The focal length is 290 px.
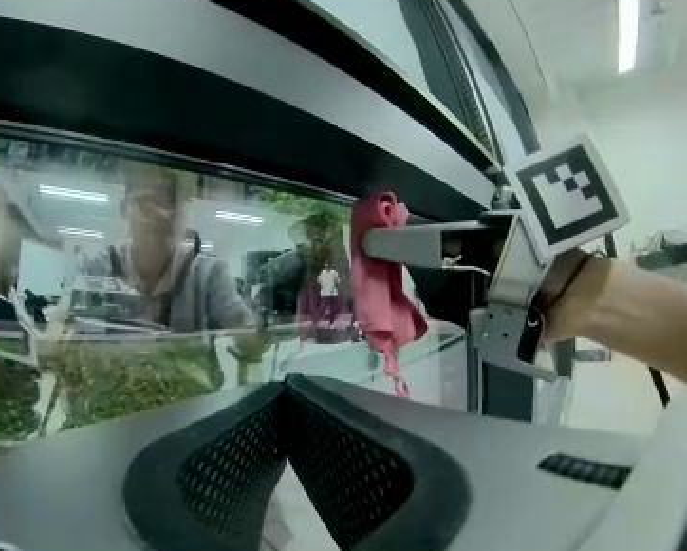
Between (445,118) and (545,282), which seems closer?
(545,282)

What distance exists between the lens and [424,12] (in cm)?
51.4

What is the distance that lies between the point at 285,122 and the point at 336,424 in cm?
16.6

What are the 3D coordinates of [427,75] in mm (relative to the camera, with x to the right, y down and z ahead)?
(197, -413, 523)

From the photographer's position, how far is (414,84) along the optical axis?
0.818 ft

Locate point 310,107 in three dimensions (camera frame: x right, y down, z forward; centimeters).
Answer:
(-1.7, -10.3, 15.7)

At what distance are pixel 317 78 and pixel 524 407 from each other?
23.82 inches

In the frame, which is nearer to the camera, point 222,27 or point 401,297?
point 222,27

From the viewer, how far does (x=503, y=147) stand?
51.8 cm

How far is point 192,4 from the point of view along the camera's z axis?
0.328 feet

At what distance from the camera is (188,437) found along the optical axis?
6.3cm

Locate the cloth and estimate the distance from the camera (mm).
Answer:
[384, 295], 252 mm

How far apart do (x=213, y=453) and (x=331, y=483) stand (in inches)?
1.61

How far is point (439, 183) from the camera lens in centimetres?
28.8

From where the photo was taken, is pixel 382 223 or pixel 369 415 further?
pixel 382 223

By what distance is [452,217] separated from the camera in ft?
1.357

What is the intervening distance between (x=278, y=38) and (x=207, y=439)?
0.689 feet

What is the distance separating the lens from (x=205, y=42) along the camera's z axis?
106 mm
